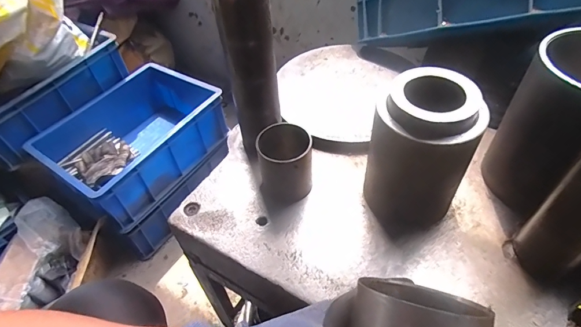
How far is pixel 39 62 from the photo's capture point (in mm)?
859

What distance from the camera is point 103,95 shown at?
975 millimetres

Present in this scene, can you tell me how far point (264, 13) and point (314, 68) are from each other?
0.269m

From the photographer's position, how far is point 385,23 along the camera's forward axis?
64.9 cm

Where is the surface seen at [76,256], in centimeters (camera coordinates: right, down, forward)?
(-51.3, 22.2, 86.0)

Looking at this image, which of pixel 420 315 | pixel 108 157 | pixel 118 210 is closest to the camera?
pixel 420 315

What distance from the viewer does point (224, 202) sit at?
1.656 ft

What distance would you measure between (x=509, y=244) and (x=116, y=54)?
98.3 centimetres

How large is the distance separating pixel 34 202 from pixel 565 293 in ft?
3.401

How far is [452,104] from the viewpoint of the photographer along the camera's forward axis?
348 mm

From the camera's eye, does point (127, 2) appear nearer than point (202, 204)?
No

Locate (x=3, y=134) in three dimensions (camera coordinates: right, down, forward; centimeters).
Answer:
(-65.5, -6.7, 82.1)

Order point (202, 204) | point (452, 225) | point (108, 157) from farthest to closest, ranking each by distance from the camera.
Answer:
point (108, 157), point (202, 204), point (452, 225)

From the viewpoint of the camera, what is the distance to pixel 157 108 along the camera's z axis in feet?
3.557

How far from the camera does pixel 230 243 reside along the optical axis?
0.459 metres

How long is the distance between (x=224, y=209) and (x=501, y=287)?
0.347 metres

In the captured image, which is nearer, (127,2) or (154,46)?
(127,2)

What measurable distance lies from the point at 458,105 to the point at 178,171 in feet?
2.383

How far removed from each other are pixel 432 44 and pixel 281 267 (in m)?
0.512

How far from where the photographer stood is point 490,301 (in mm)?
391

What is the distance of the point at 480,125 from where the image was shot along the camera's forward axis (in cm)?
35.7

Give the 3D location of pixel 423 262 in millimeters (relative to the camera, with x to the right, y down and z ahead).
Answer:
(158, 118, 426)
